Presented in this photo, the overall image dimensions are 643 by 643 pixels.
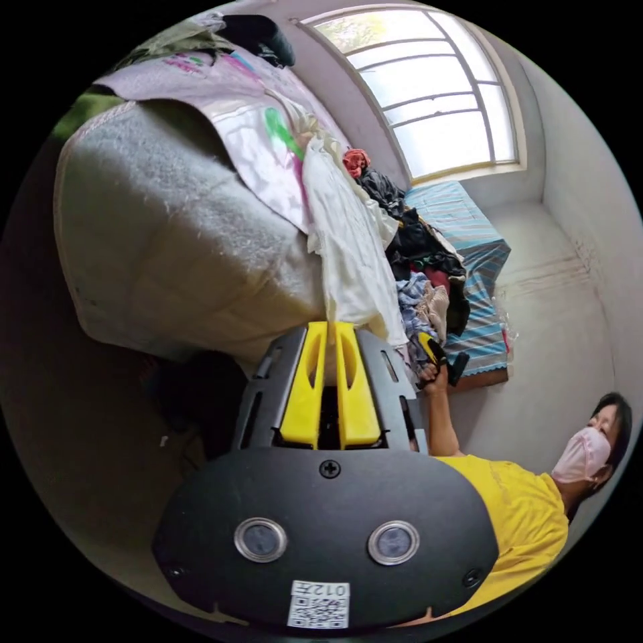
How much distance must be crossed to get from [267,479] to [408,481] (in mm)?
42

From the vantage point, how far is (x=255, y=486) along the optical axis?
41 mm

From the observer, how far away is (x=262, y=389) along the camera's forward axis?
0.078 meters

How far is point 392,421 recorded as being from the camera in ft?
0.217

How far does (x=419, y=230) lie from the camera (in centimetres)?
122.5

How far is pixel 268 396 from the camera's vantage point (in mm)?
75

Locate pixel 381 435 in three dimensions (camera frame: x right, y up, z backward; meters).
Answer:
(0.022, -0.041, -0.064)

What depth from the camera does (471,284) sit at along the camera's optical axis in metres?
1.383

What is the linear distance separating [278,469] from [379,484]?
30 mm

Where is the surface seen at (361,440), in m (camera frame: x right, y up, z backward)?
(0.014, -0.042, -0.062)

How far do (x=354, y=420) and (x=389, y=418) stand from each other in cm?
1.4

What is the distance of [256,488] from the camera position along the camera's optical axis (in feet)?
0.134

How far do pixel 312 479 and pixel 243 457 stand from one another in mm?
23

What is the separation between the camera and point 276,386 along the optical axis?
7.9 cm

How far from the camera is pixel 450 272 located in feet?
3.835

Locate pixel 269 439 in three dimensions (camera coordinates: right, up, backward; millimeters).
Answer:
(-20, -41, -60)
